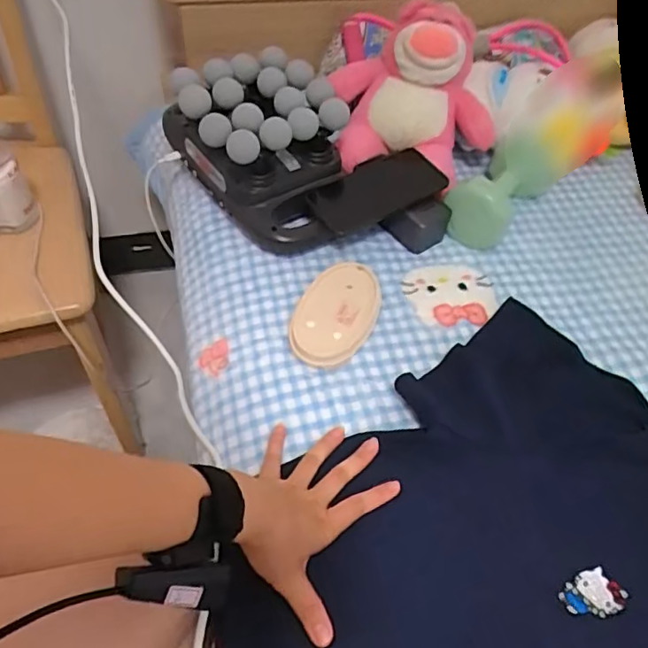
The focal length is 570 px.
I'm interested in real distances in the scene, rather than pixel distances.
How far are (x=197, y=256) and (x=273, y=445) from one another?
271mm

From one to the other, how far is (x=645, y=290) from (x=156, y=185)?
671mm

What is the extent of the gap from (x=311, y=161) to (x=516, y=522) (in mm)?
435

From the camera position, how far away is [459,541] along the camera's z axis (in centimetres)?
47.0

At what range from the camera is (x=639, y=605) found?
0.451 m

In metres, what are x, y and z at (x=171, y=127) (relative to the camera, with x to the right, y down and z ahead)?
(-0.194, -0.249, 0.728)

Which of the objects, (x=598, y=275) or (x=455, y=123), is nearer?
(x=598, y=275)

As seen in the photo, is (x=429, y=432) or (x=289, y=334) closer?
(x=429, y=432)

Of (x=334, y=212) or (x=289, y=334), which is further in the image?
(x=334, y=212)

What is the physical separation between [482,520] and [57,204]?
0.839 meters

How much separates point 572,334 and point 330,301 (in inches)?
10.49

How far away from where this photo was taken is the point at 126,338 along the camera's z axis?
105.2 cm

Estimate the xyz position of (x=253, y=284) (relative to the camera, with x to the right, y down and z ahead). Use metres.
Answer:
(-0.077, -0.043, 0.630)

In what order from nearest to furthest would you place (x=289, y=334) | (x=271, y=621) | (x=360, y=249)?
(x=271, y=621)
(x=289, y=334)
(x=360, y=249)

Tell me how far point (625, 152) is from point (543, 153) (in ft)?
0.599

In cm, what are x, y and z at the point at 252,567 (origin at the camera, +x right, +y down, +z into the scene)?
(-5.2, 17.9, 42.1)

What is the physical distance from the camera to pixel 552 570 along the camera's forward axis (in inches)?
18.27

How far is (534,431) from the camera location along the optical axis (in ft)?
1.739

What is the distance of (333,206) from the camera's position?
0.688 metres

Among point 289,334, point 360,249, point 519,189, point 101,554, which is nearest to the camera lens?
point 101,554

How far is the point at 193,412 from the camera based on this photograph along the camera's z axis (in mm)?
577

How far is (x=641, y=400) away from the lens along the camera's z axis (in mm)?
536

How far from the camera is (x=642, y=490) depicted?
50.0 cm
